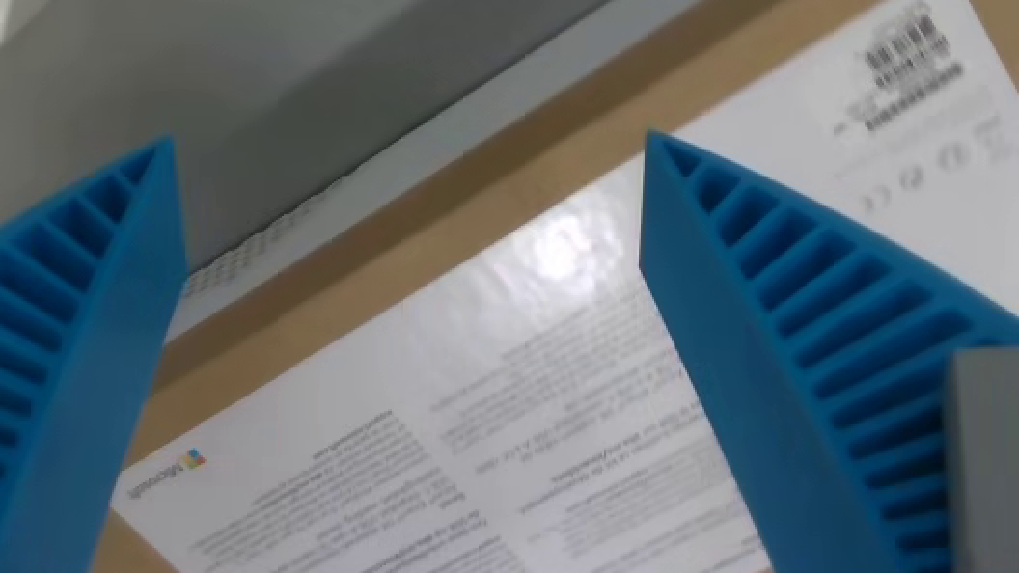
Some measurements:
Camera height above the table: 30.5 cm
